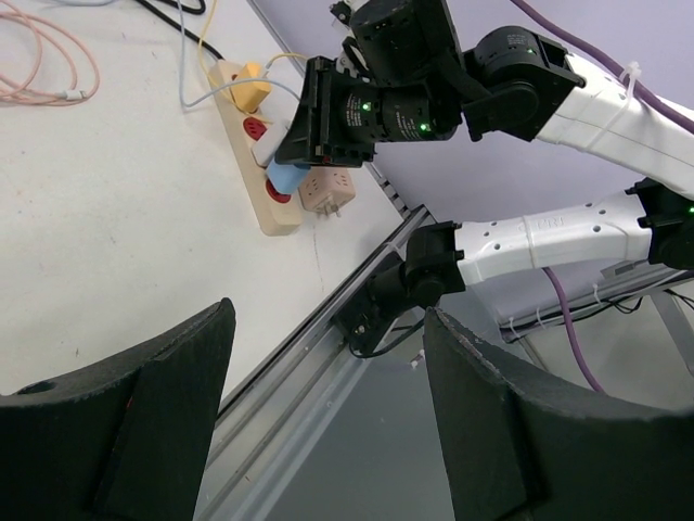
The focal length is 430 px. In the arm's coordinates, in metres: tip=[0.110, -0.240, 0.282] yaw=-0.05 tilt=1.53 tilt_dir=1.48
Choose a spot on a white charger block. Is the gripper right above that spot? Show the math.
White charger block: pixel (264, 149)
Going straight down, the gripper lands at: (93, 446)
Offset right in the picture ≈ 0.062 m
Offset up in the picture ≈ 0.339 m
Picture right, in the arm's axes = (cos(yaw), sin(yaw)) = (cos(-0.05), sin(-0.05)) = (0.999, -0.050)
Picture up, in the arm's axes = (-sin(yaw), cos(yaw)) = (0.050, 0.999)
Move = offset right · picture right + offset up · picture up = 0.062 · (0.999, -0.050) + 0.339 · (0.050, 0.999) = (0.079, 0.336) m
New position = tip + move = (0.110, -0.240) + (0.079, 0.336) = (0.189, 0.096) m
Distance to move = √(0.079² + 0.336²) = 0.345 m
Lined up (within 0.02 m)? 0.345 ≥ 0.02, so no
